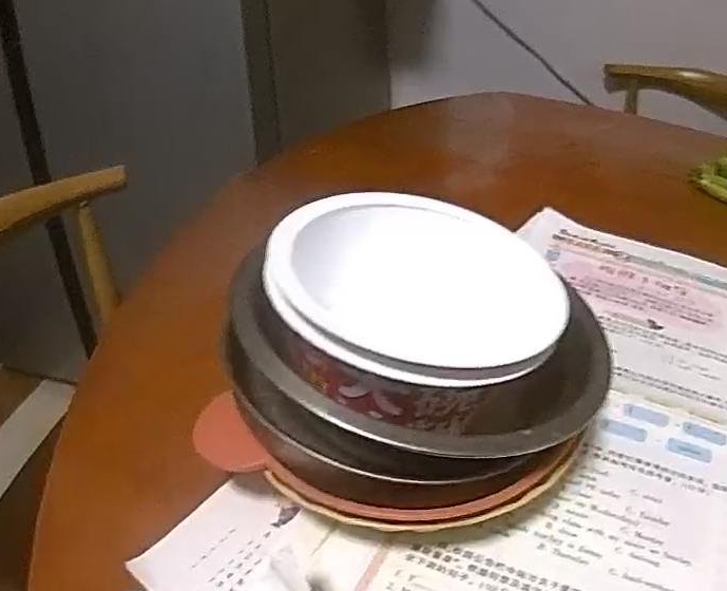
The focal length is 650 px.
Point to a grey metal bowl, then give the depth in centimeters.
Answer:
[569,405], 21.5 centimeters

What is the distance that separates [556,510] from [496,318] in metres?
0.079

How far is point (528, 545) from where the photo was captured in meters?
0.226

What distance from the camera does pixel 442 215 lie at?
0.898 feet

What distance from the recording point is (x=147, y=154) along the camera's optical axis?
1.051m

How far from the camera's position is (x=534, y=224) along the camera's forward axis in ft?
1.525

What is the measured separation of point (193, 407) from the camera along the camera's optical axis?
0.975ft

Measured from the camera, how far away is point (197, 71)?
3.067 feet

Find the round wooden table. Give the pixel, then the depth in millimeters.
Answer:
(168,389), 310 millimeters

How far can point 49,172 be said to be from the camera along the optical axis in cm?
114.8

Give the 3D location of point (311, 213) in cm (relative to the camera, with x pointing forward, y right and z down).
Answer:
(25.5, -2.0, -3.2)

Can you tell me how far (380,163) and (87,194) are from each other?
1.236ft

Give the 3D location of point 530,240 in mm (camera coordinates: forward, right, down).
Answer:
(441, 114, -41)

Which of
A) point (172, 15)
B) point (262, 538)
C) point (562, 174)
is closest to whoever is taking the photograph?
point (262, 538)

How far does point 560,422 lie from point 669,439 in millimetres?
102

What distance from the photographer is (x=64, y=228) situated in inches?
48.29

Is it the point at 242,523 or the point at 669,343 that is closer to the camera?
the point at 242,523

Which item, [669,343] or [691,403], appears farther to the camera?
[669,343]

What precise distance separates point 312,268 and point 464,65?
135.9 cm
